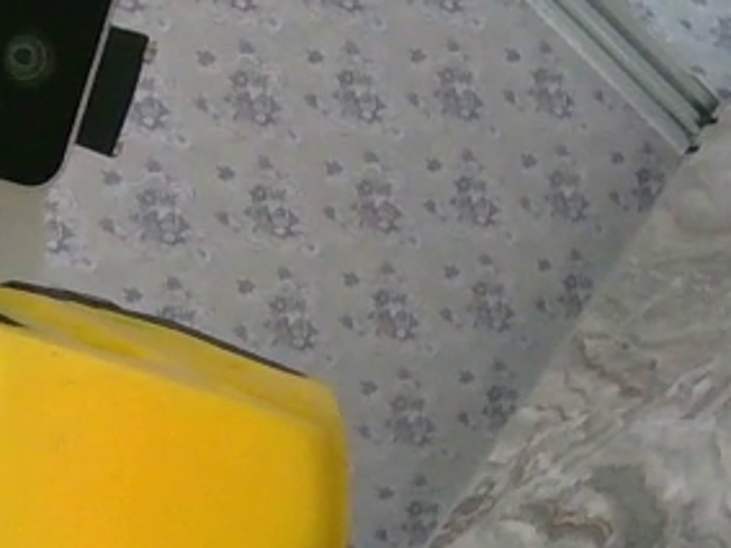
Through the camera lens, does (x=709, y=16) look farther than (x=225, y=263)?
Yes

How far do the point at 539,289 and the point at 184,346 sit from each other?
0.763 meters

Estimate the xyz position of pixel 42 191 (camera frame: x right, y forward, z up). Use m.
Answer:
(-0.056, 0.170, 0.014)

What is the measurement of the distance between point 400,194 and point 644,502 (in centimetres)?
31.8

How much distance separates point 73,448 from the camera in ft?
0.313

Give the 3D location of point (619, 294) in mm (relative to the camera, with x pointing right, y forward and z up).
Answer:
(184, 775, -16)

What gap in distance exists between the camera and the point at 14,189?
0.548 feet

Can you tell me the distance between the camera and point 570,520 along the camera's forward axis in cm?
64.2

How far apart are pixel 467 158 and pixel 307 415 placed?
754mm

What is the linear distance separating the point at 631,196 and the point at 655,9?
0.156 m

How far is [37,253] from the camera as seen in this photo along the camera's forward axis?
6.85 inches

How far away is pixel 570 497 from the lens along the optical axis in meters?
0.658

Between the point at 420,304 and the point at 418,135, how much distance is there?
13.6cm

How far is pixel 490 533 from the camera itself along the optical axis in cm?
69.4

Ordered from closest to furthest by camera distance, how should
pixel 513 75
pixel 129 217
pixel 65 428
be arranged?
pixel 65 428 → pixel 129 217 → pixel 513 75

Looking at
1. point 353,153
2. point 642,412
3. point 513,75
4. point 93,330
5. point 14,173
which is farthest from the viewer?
point 513,75

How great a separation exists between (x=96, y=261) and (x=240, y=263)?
0.112m

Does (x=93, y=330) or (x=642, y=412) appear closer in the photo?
(x=93, y=330)

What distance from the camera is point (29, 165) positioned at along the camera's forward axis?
165 millimetres

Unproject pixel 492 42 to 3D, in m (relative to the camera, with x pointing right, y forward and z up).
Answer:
(0.101, 0.852, 0.189)

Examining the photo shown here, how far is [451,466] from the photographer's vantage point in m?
0.835

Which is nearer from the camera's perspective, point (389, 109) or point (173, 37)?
point (173, 37)

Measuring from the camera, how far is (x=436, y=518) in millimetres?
831
